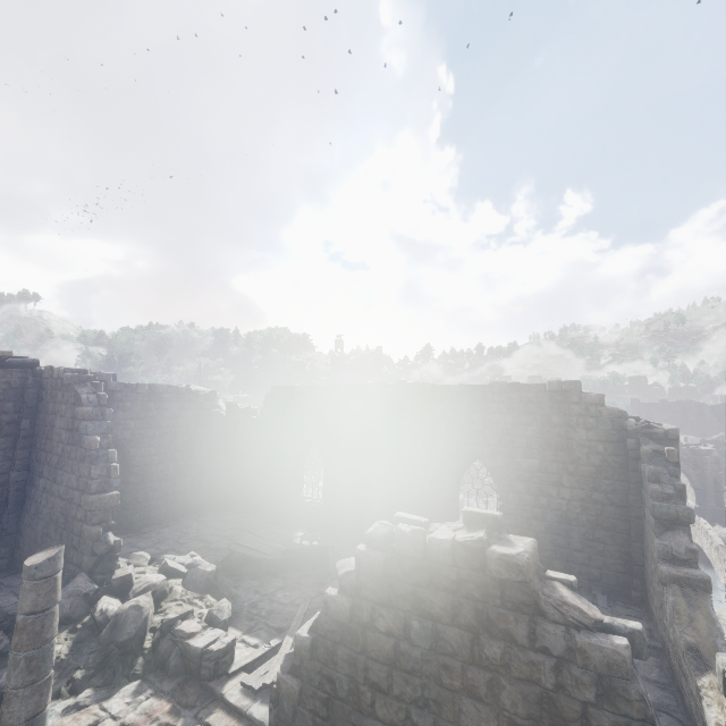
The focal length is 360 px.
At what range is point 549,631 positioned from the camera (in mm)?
4586

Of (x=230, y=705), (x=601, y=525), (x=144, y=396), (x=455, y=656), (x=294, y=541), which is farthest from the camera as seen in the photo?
(x=144, y=396)

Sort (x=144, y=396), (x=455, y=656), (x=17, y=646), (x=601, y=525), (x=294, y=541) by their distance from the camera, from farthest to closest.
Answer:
(x=144, y=396), (x=294, y=541), (x=601, y=525), (x=17, y=646), (x=455, y=656)

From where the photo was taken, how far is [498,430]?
14.1 meters

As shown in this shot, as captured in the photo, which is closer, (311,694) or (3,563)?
(311,694)

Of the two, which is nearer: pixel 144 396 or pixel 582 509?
pixel 582 509

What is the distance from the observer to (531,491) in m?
13.3

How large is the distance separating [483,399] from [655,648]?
27.1 feet

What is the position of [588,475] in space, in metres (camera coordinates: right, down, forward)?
(7.80, 3.91, 12.57)

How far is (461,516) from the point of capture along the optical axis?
110 feet

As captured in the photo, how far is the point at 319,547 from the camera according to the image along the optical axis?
13344mm

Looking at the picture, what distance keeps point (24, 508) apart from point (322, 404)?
1171 centimetres

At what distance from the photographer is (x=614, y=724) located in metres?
4.18

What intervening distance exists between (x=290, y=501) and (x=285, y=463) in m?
1.97

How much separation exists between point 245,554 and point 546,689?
1097 cm

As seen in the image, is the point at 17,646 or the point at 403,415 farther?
the point at 403,415

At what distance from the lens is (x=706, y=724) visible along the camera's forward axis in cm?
580

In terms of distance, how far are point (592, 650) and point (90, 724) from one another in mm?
8612

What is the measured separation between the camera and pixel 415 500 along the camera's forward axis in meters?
15.6

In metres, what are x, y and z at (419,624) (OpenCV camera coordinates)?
(0.83, 3.87, 5.38)

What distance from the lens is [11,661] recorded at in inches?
219

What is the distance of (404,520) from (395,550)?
57 centimetres

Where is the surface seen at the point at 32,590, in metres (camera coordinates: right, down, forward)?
(-5.21, 3.58, 5.71)
